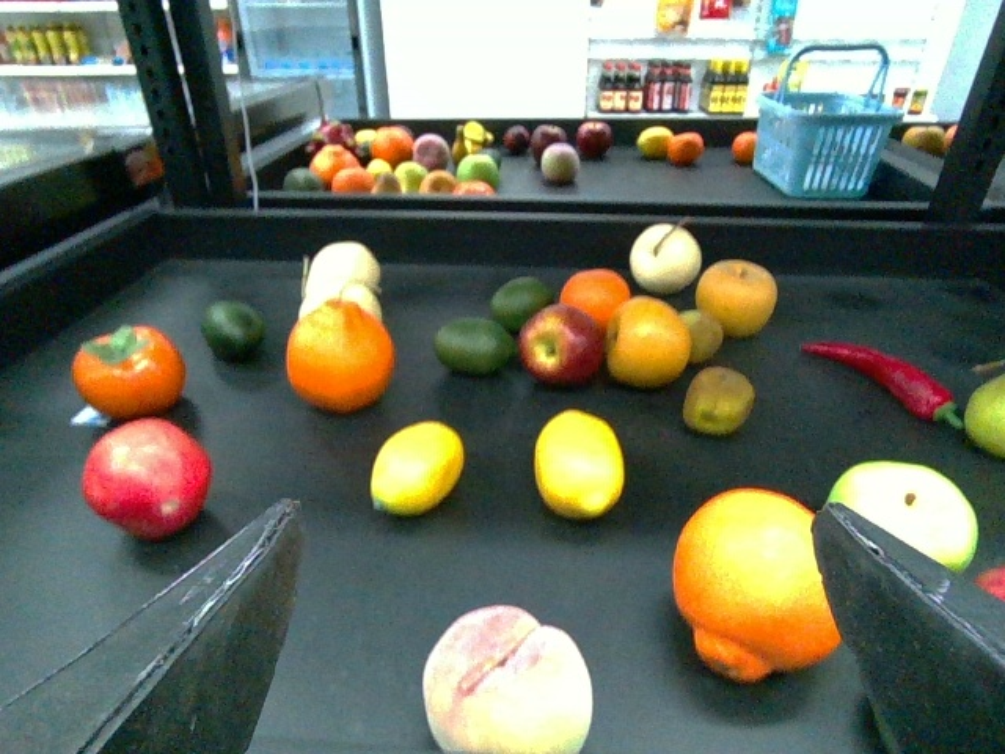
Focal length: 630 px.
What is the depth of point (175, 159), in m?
1.242
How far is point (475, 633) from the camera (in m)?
0.302
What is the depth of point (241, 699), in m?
0.081
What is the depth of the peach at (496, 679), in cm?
30.0
